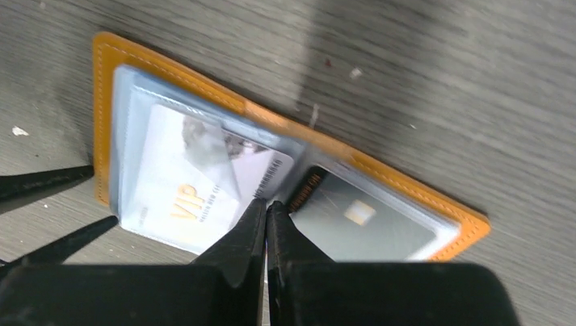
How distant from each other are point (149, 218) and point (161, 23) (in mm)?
93

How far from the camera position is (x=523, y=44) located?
93 millimetres

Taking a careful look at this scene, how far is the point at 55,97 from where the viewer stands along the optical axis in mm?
149

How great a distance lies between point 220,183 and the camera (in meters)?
0.143

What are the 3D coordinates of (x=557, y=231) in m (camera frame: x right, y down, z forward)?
(0.097, 0.025, 0.129)

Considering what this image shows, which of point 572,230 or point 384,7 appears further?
point 572,230

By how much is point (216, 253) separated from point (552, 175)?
10.9cm

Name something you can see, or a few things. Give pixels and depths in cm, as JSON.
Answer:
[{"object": "grey credit card", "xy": [354, 221], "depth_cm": 14.3}]

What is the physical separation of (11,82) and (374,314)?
18.3 centimetres

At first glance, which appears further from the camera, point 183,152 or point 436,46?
point 183,152

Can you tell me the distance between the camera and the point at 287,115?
12.5cm

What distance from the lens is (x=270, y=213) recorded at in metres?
0.126

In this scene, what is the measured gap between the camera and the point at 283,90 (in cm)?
11.9

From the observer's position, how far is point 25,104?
0.157 meters

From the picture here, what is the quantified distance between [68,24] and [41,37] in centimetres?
1.6

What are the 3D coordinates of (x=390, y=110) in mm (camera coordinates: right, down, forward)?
(33, -17, 115)

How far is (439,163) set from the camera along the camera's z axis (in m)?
0.123
